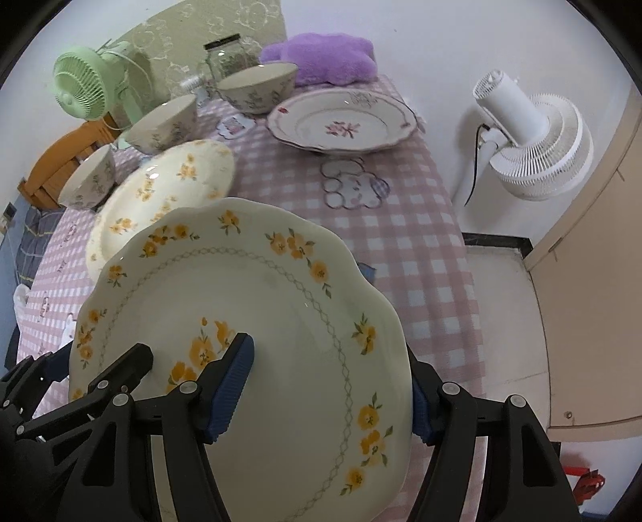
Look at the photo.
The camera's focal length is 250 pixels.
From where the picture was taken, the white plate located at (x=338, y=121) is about 0.280 m away.
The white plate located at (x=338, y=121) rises 0.031 m from the table.
